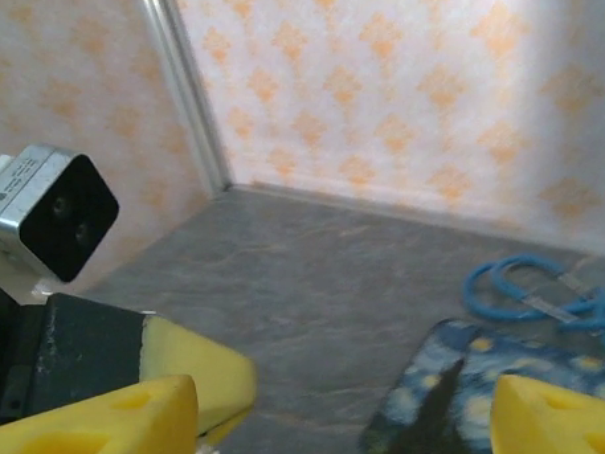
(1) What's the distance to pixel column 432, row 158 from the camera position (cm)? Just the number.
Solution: 63.8
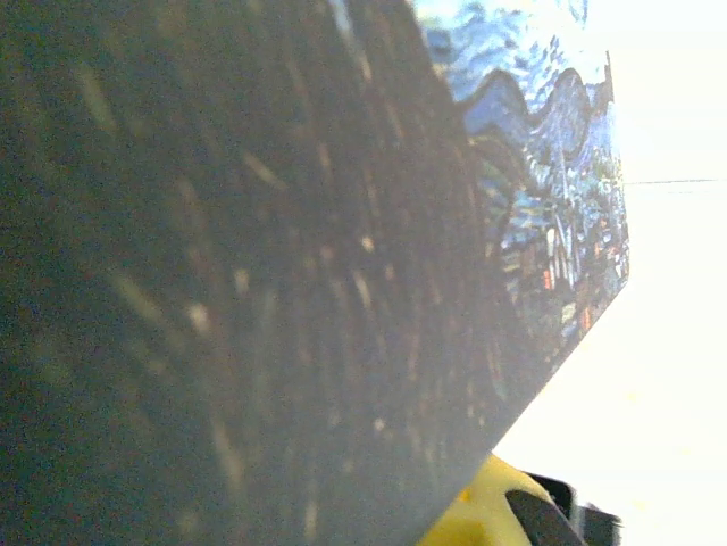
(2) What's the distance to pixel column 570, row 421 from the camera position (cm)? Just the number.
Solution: 65.9
